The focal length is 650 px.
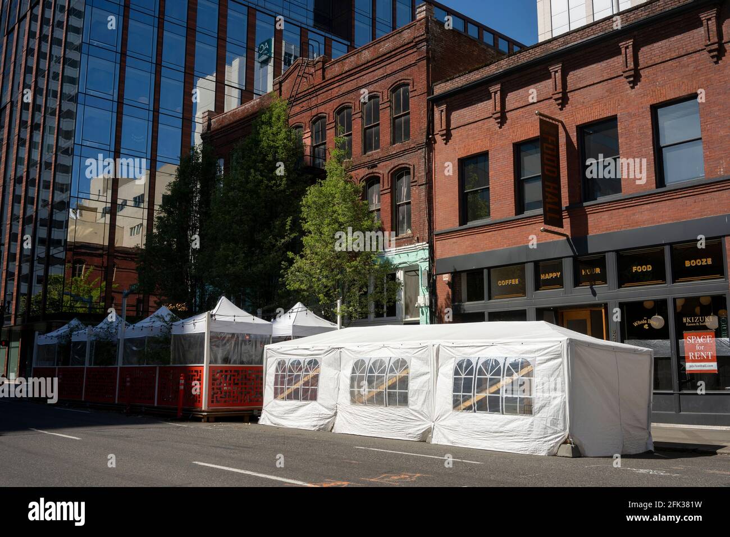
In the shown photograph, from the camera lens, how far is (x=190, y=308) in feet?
102

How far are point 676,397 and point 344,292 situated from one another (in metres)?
12.0

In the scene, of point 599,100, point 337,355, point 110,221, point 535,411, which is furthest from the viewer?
point 110,221

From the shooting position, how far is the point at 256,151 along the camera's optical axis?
28422 millimetres

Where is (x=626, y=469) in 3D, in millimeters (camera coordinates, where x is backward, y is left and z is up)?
(-10336, -4180, -3212)

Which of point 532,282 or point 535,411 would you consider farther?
point 532,282

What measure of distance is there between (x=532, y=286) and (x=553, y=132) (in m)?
4.88

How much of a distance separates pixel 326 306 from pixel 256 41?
38537 mm

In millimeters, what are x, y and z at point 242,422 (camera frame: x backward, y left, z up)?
(-20109, 3809, -4767)

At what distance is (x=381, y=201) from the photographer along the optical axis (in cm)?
2614

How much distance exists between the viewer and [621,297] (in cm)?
1872

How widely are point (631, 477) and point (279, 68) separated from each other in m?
52.8

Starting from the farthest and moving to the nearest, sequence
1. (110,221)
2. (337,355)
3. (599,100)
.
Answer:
(110,221)
(599,100)
(337,355)

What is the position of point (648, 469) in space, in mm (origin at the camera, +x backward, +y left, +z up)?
(-10391, -4553, -3229)

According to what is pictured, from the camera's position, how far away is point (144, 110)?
4872 cm

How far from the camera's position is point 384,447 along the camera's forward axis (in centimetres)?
1309

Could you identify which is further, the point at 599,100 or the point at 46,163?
the point at 46,163

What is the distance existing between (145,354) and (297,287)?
5.85m

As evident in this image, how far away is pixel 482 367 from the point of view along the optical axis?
13539 mm

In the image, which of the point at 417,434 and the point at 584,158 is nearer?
the point at 417,434

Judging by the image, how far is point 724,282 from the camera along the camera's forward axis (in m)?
16.7

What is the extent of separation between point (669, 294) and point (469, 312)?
22.5ft

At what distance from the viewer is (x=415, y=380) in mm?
14727
